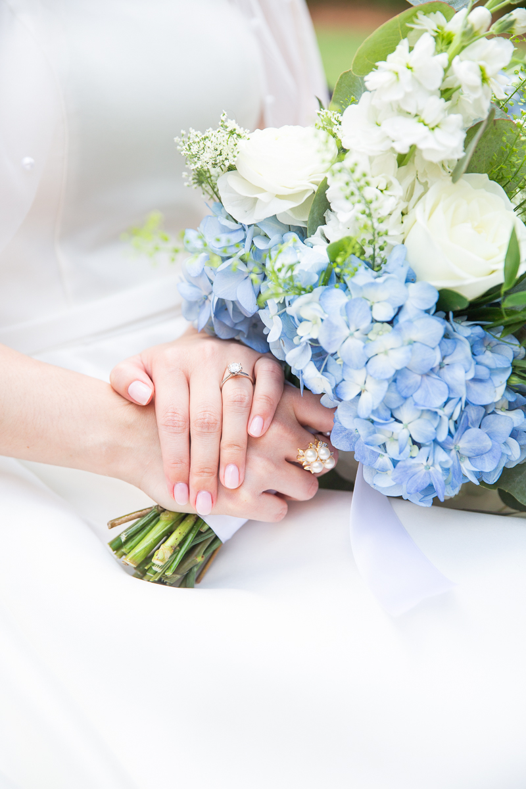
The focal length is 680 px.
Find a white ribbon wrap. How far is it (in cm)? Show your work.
Pixel: (390, 553)
Opposite edges: (358, 468), (416, 603)
Apparent span = sqrt((416 - 358)^2 + (603 - 468)^2) = 147 px
True span: about 8.0 cm
Distance from the camera = focal length * true span / apparent span = 680 * 8.0 / 147 = 37.0 cm
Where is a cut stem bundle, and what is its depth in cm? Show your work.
Pixel: (166, 546)
Opposite edges: (109, 527), (214, 556)
Apparent span = sqrt((214 - 109)^2 + (556 - 527)^2) = 109 px
True span: about 6.9 cm
Distance from the camera = focal length * true span / apparent span = 680 * 6.9 / 109 = 43.0 cm
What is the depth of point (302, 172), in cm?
33.8
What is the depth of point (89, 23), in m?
0.47
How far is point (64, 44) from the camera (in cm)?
46.0
